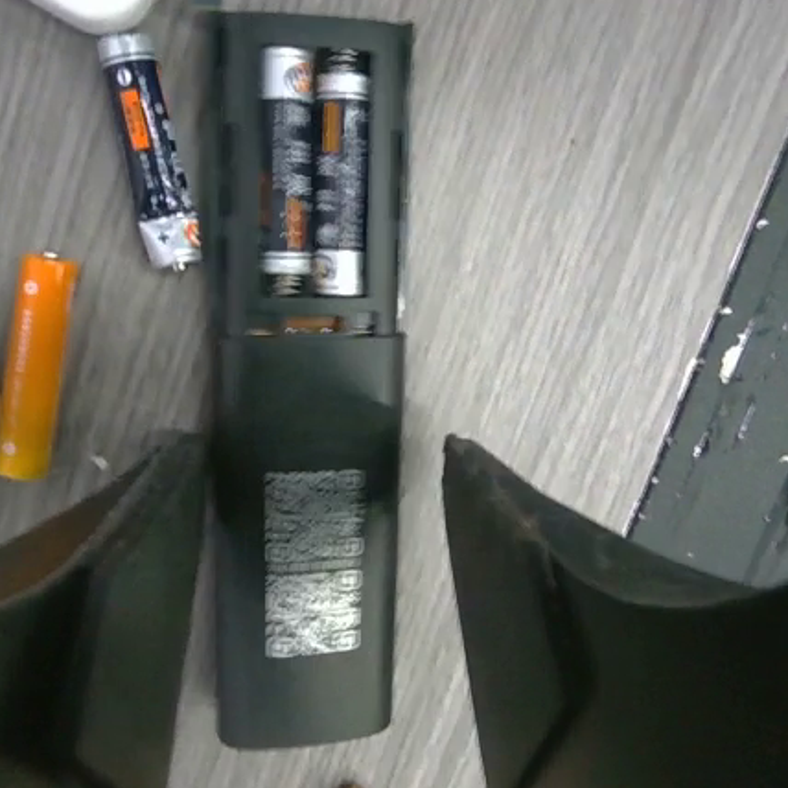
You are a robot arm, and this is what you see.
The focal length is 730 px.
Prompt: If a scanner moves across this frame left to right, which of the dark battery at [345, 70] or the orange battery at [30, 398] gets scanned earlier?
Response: the orange battery

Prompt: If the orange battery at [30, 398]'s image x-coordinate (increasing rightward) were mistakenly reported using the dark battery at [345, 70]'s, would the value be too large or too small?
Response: too large

